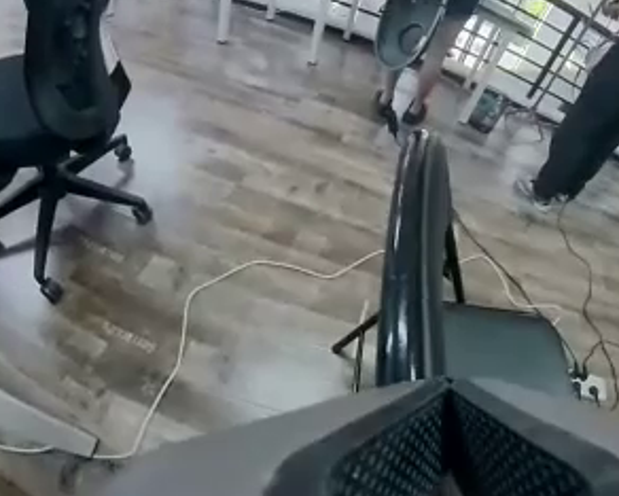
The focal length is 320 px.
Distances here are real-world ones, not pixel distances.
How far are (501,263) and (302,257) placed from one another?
2.661 ft

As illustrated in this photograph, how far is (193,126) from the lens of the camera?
58.43 inches

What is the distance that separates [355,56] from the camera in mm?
2239

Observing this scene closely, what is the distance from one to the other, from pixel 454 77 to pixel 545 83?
871mm

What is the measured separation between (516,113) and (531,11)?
95.8cm

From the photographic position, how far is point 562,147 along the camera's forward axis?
4.042 feet

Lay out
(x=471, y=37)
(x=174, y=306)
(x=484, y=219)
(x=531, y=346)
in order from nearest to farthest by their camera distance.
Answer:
(x=531, y=346)
(x=174, y=306)
(x=484, y=219)
(x=471, y=37)

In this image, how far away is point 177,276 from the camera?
3.399 ft

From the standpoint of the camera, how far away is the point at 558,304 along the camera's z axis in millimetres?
1049

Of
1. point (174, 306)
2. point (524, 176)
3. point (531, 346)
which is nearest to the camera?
point (531, 346)

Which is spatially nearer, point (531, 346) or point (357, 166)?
point (531, 346)

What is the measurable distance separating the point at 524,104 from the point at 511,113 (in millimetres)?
165

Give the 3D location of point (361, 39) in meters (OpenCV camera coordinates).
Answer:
(0.330, -1.829, 2.510)

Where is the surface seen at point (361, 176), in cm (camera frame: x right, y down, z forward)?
(21.7, -31.4, 140.0)

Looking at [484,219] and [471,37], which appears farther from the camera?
[471,37]

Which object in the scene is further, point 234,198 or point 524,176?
point 524,176

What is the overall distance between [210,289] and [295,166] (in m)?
0.638

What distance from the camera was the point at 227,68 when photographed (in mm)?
1849

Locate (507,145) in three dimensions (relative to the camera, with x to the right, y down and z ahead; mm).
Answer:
(1303, -718, 1812)

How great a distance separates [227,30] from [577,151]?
234.6cm

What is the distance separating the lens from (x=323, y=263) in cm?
110.8

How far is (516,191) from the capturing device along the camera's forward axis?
1493mm

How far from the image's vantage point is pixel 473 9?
1.179 meters
